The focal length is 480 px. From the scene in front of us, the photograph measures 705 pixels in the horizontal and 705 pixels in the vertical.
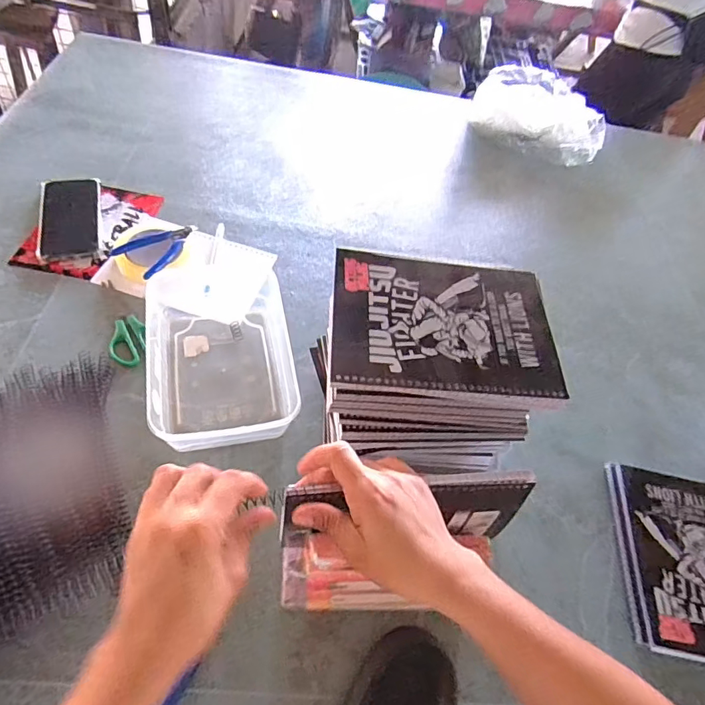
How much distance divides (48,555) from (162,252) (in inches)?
16.60

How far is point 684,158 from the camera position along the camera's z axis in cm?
107.7

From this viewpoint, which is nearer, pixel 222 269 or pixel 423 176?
pixel 222 269

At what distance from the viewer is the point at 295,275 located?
0.719 meters

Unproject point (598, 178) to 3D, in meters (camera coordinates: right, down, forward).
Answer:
(0.524, -0.372, 1.020)

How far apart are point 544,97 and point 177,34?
65.47 inches

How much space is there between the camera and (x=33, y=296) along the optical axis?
0.633 metres

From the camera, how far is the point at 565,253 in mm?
826

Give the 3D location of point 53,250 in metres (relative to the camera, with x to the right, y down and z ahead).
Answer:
(-0.425, -0.145, 0.679)

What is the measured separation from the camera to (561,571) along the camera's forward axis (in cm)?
51.8

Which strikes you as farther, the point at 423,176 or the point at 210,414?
the point at 423,176

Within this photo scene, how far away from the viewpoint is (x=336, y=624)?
1.521ft

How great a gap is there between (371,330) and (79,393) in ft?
1.176

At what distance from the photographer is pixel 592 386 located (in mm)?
685

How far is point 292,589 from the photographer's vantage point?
45.5cm

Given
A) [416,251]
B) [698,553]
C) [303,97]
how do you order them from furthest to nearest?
[303,97], [416,251], [698,553]

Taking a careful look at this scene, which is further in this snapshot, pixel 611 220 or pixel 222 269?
pixel 611 220

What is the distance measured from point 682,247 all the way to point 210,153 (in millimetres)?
875

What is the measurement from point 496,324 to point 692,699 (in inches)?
16.40

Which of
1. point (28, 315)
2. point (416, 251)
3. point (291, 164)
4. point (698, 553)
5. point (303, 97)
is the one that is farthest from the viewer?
point (303, 97)

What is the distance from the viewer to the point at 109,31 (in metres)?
2.191

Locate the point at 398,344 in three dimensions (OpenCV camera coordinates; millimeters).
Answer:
(39, -6, 401)

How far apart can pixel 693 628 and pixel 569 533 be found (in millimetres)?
145
